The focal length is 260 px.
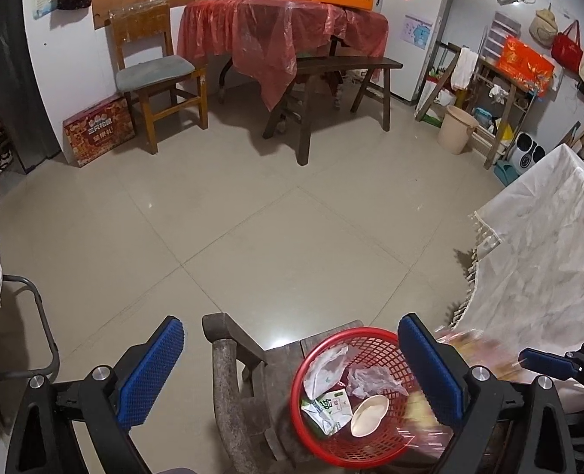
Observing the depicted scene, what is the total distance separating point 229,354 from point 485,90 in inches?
89.97

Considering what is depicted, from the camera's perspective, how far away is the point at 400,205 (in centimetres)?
117.6

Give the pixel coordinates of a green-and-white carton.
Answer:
[330,411]

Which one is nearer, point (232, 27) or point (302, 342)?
point (302, 342)

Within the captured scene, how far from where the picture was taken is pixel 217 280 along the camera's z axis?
852 millimetres

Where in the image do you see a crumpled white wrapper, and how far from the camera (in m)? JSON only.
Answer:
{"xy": [325, 366], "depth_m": 0.354}

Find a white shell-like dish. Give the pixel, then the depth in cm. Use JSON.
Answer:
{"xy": [370, 415], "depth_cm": 36.7}

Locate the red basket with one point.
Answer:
[312,436]

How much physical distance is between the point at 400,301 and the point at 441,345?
0.88 meters

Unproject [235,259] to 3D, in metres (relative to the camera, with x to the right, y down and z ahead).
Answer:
(-0.196, 0.078, 0.910)

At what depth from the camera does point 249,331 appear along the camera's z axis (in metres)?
0.76

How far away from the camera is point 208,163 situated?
3.997 feet

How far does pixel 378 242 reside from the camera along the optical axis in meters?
1.02

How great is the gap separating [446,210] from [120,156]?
1.80 m

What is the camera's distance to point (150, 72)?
0.95 meters

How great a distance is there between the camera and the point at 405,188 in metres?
1.26

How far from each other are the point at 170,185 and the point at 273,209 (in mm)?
496

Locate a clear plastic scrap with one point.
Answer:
[370, 381]

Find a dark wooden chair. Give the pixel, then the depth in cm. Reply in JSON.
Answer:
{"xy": [239, 411], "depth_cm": 22.7}

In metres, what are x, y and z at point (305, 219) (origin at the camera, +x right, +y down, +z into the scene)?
(0.054, -0.069, 1.052)

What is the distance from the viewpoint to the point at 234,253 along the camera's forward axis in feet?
3.03

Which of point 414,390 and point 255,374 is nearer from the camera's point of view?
point 414,390

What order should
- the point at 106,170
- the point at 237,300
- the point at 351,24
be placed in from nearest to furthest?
the point at 237,300
the point at 351,24
the point at 106,170
